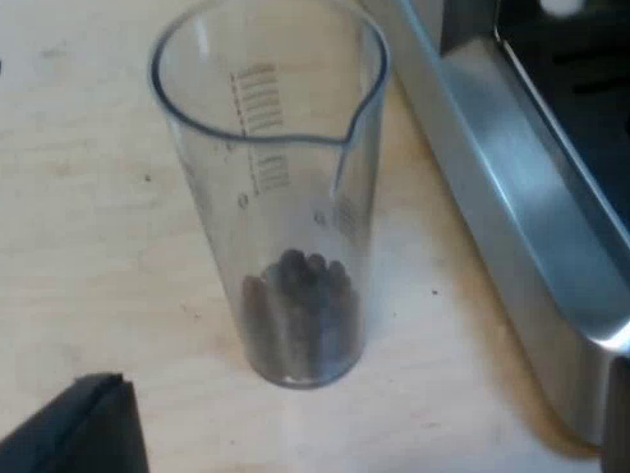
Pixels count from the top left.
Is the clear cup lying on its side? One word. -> No
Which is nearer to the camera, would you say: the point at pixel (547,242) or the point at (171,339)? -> The point at pixel (547,242) is nearer.
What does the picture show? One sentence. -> A clear measuring cup with some dark brown beans at the bottom stands on a light wooden surface beside a shiny metal appliance or tray.
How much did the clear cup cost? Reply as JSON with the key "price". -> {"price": "can't tell from the photo"}
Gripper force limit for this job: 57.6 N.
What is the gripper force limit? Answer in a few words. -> 57.6 N
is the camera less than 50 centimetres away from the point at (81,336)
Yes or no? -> Yes
